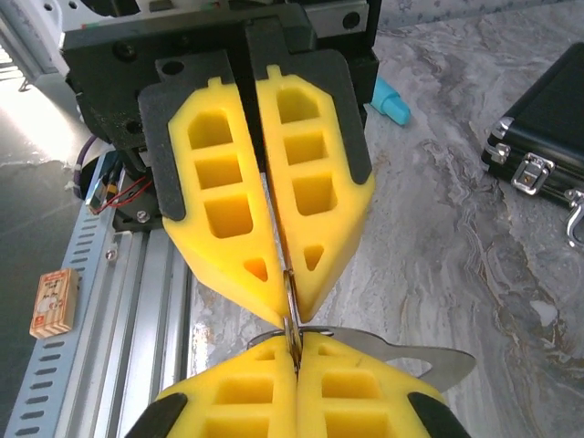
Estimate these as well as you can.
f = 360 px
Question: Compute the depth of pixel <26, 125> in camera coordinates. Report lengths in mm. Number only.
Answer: 524

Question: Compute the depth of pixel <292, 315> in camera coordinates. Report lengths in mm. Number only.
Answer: 84

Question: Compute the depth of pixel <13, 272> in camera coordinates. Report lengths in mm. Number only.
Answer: 361

